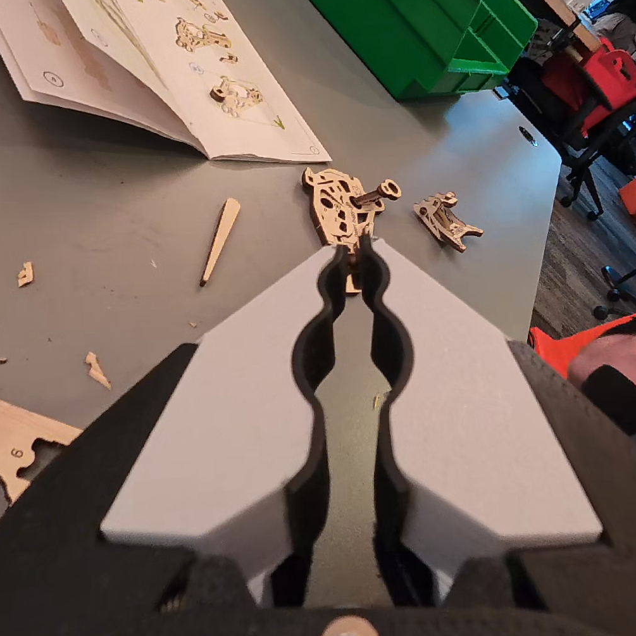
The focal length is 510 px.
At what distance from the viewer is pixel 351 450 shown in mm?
199

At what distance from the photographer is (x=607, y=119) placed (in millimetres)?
2042

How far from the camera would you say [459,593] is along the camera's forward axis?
5.7 centimetres

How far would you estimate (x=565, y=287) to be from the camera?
2.425 metres

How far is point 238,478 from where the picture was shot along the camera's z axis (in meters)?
0.072

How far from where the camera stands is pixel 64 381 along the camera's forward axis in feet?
0.500

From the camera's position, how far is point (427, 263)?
31.2cm

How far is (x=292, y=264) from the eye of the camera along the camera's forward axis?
0.777ft

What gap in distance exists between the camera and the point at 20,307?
15.7 centimetres
